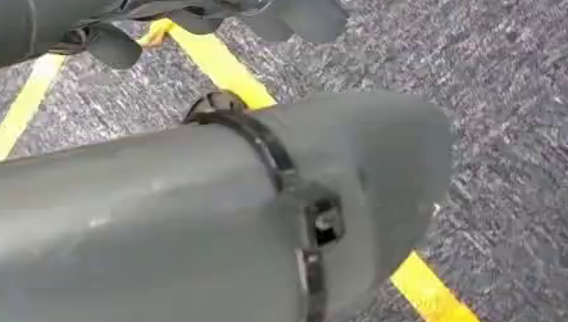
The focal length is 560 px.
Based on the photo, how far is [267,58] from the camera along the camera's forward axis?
0.71 m

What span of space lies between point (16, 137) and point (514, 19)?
2.483ft

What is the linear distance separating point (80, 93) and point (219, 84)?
25.0cm

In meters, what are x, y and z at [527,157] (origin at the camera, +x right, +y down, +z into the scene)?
(0.243, -0.004, 0.605)

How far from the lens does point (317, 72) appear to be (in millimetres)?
683

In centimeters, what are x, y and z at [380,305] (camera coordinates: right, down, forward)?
(11.2, 17.3, 68.4)

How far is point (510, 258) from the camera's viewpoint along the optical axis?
61.9cm

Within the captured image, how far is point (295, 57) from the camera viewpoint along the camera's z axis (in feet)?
2.27

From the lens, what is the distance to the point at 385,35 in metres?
0.65

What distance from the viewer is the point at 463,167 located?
2.067 ft

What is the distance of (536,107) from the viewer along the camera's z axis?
597 millimetres

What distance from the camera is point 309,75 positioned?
68.7 cm

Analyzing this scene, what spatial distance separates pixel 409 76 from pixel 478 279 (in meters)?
0.23

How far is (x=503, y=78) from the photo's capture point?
0.61 meters

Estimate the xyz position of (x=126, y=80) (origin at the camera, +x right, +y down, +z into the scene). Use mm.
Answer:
(-234, -120, 801)

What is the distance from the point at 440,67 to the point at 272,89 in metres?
0.20

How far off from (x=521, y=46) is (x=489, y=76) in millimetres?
40
